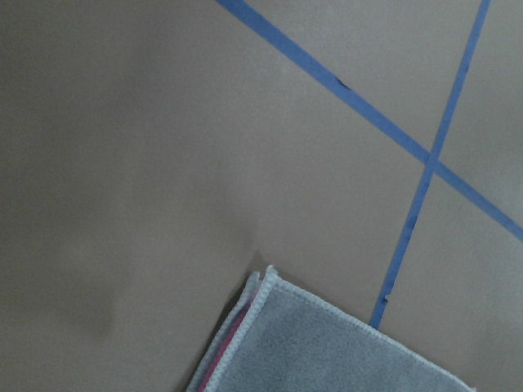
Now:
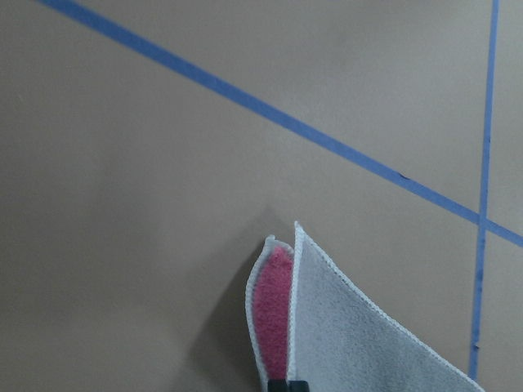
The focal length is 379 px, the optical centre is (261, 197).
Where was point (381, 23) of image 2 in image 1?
out of view
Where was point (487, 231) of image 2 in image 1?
[435, 175]
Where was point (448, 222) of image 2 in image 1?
[387, 153]
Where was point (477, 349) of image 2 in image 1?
[386, 302]
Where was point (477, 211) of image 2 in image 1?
[429, 149]
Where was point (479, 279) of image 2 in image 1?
[409, 227]
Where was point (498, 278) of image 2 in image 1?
[433, 229]
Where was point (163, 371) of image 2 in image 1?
out of view
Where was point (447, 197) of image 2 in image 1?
[394, 122]
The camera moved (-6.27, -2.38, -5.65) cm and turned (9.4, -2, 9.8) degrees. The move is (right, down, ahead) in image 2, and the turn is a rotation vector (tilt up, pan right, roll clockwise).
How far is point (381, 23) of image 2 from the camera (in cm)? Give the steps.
In image 1: out of view, so can't triangulate
Estimated depth ≈ 31.5 cm
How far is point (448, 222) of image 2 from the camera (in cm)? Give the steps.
In image 1: (387, 153)
Lens distortion: small
With the camera's turn undone = (387, 153) rotated by (-9.4, 2, -9.8) degrees = (396, 193)
Parallax in x = 396 - 448 = -52 px
Pixels from centre = 396 - 261 = 135 px
Depth = (focal length · move right - pixels from centre · move ahead) / parallax = (379 · (-6.27) - 135 · (-5.65)) / (-52) = (-2376.33 - (-762.75)) / (-52) = -1613.58 / (-52) = 31.0 cm
